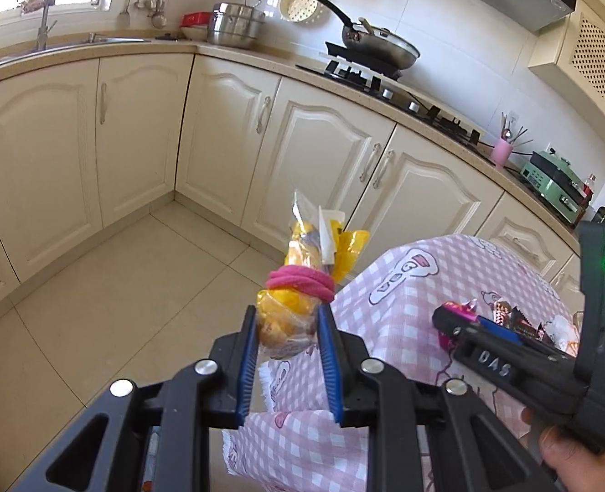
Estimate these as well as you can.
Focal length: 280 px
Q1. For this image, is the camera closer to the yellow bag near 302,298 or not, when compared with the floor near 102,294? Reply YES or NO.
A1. YES.

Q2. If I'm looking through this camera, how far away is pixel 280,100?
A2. 87.4 cm.

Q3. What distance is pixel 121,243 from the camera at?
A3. 102.6 cm.

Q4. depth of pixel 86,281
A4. 82.6 cm.

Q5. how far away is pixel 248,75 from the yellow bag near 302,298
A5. 99.1 cm.

